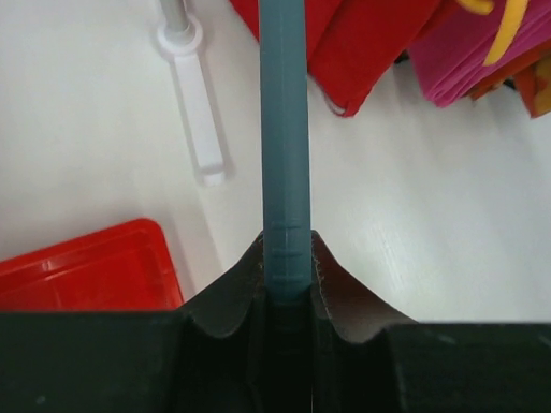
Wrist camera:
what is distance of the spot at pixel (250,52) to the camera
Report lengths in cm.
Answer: roughly 51.9 cm
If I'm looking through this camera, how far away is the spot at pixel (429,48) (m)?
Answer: roughly 0.402 m
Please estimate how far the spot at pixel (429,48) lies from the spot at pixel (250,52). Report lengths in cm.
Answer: roughly 22.1 cm
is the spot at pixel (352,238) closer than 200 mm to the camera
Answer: no
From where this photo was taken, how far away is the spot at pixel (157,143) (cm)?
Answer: roughly 49.8 cm
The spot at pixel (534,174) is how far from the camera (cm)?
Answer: roughly 53.3 cm
